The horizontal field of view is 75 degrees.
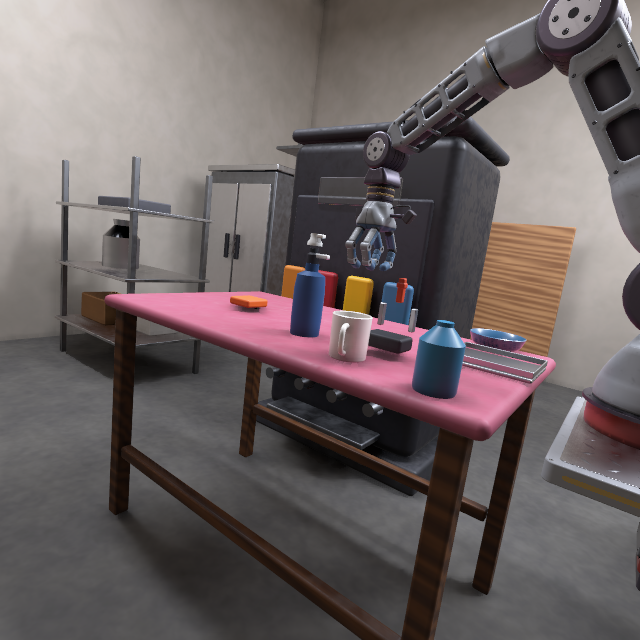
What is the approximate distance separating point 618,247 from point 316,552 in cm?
357.9

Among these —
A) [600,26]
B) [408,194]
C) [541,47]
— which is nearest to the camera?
[600,26]

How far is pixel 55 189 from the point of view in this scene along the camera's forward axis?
3216 millimetres

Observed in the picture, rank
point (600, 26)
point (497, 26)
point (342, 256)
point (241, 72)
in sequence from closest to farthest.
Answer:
point (600, 26)
point (342, 256)
point (497, 26)
point (241, 72)

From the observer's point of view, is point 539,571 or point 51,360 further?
point 51,360

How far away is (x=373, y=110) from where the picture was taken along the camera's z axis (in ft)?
15.696

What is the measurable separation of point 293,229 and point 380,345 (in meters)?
1.256

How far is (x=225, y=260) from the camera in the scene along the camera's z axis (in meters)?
3.836

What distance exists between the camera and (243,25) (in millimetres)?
4246

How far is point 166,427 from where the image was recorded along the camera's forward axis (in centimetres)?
210.4

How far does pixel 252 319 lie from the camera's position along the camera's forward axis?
3.937 ft

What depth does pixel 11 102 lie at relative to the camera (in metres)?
2.898

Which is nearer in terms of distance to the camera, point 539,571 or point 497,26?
point 539,571

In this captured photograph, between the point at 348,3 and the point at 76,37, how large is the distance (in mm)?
3209

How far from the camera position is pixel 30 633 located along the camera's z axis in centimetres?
99.7

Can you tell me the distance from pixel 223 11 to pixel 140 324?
10.787 feet

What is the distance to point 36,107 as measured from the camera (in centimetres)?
301.6

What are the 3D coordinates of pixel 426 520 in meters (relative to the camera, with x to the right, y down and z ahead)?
(0.186, 0.351, 0.729)

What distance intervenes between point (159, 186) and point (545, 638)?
159.67 inches

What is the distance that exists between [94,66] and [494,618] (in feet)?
13.705

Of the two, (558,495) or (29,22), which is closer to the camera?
(558,495)

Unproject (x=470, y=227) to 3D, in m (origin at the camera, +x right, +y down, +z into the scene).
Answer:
(0.644, -0.396, 1.784)

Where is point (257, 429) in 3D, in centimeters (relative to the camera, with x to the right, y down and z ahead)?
(-33.1, 58.0, 220.6)
